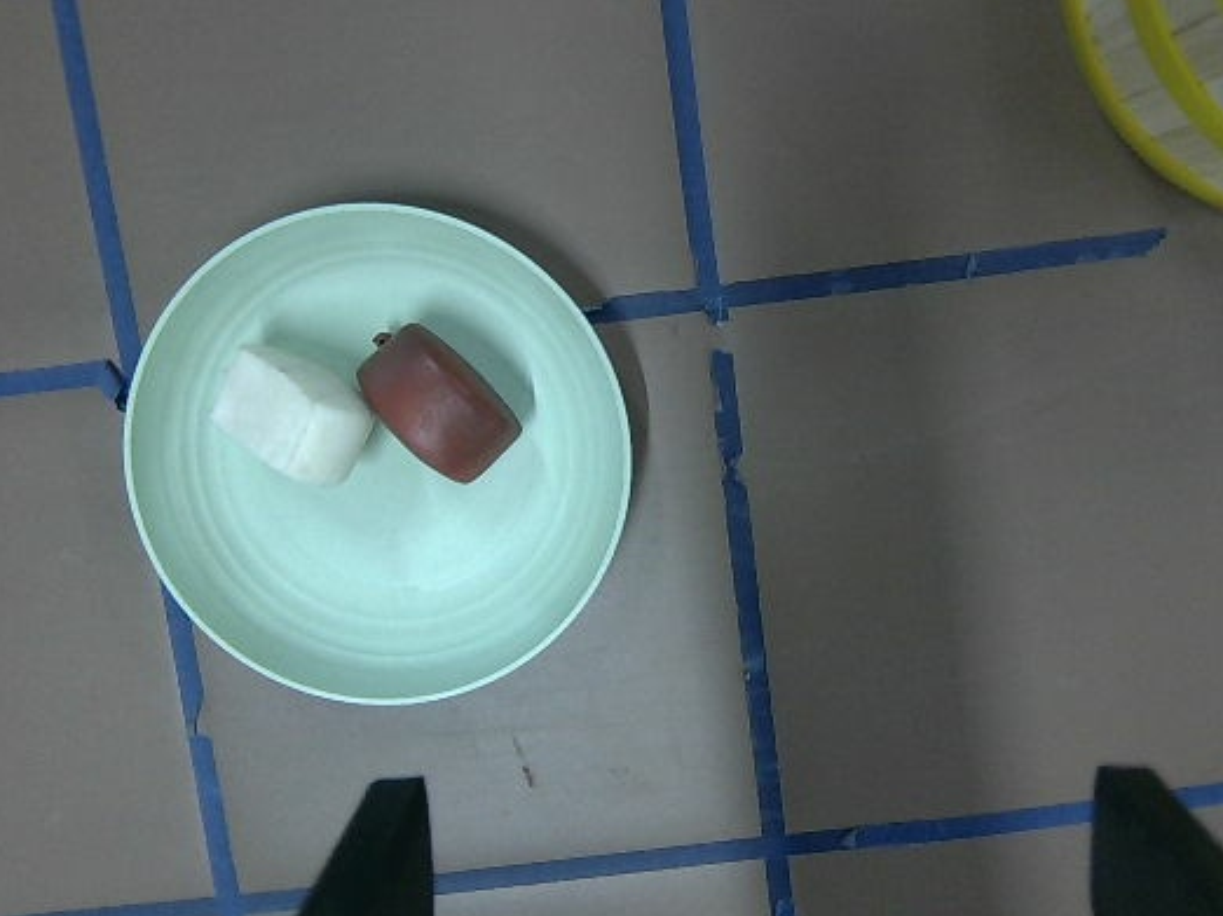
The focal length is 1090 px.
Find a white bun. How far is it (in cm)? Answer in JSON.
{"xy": [289, 411], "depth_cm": 40.5}
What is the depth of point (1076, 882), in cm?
47.9
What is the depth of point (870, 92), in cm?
43.8
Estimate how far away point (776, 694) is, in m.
0.47
